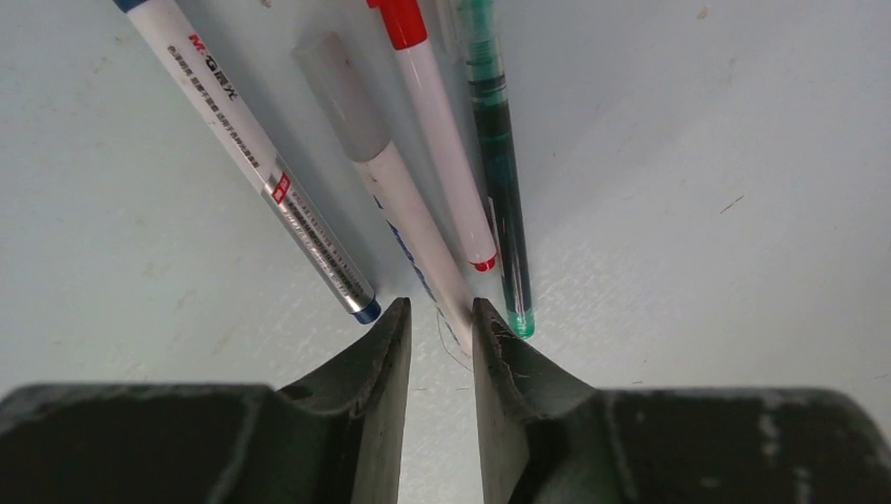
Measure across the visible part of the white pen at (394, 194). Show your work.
Actual span ≈ 1.2 cm
Edge pixels: (378, 204), (414, 184)
Span in the image = √((414 - 378)² + (204 - 184)²) = 41 px
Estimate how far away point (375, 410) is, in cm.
7.3
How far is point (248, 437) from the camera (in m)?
0.034
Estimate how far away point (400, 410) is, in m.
0.117
